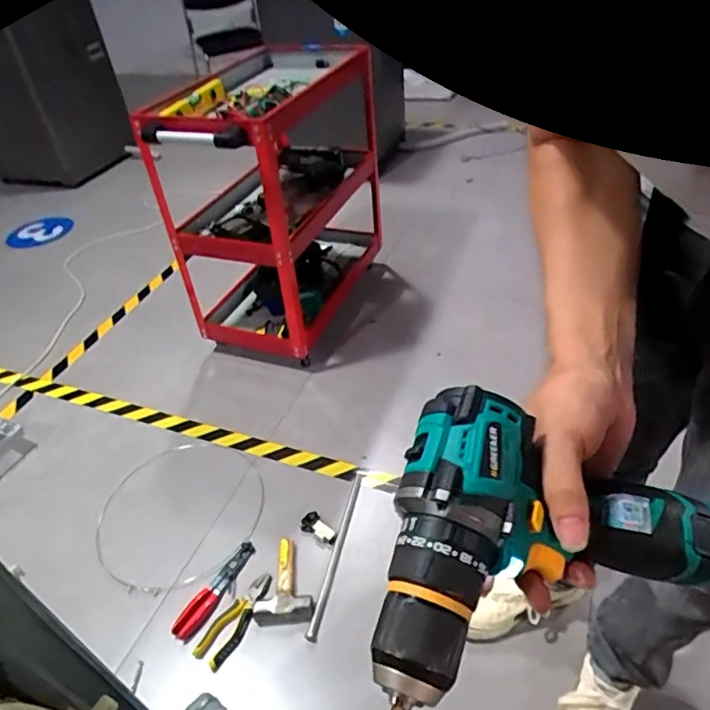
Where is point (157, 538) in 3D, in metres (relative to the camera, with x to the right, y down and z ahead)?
(-0.426, 0.398, 1.191)

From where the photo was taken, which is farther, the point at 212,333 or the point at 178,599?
the point at 212,333

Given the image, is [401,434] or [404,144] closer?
[401,434]

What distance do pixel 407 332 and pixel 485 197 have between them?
0.894m

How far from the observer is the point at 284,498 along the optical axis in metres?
1.262

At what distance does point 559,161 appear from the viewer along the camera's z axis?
42.0 cm

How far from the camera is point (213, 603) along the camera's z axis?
108.9cm

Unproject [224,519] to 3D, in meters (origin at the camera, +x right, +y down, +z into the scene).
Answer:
(-0.292, 0.366, 1.227)

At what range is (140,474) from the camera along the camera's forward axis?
4.414 ft

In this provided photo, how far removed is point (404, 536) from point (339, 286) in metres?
1.482

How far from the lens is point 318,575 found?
1.104 m

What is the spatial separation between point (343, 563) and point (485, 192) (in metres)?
1.696

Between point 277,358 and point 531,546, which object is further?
point 277,358

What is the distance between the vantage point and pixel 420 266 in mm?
1959

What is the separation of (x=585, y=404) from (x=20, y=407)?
5.423 ft

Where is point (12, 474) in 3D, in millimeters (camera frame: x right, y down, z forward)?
(-871, 303, 1400)

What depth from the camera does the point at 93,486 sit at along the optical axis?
1.398 meters

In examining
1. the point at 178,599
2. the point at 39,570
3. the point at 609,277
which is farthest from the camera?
the point at 39,570

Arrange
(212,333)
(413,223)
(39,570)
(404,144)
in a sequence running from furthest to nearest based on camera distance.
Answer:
1. (404,144)
2. (413,223)
3. (212,333)
4. (39,570)

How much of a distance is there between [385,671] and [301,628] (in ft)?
2.852

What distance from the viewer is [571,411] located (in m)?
0.313

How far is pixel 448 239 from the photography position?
6.861ft

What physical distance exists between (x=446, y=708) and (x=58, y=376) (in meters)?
1.398
